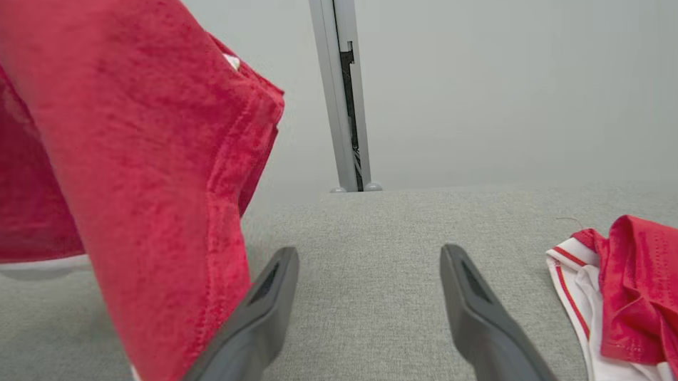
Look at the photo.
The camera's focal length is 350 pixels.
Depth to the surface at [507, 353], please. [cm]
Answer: 6.5 cm.
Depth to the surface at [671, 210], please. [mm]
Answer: It's 302 mm away.
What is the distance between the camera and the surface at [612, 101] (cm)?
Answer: 57.2 cm or so.
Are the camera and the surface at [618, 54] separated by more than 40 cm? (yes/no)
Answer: Yes.
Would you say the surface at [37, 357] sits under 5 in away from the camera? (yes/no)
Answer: No.
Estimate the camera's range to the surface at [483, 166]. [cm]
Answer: Approximately 65.9 cm.
